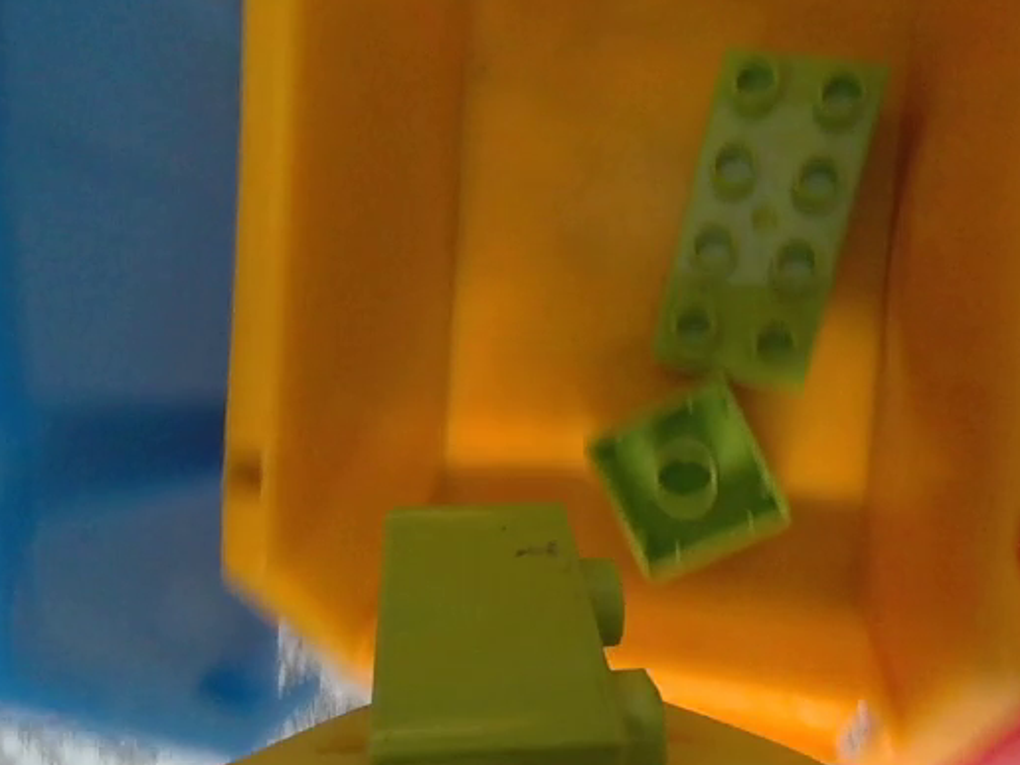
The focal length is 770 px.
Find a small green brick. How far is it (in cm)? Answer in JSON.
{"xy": [793, 119], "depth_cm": 15.0}
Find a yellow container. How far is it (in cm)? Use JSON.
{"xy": [473, 145], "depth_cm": 18.5}
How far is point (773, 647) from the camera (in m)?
0.155
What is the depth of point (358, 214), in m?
0.139
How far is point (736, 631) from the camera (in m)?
0.162
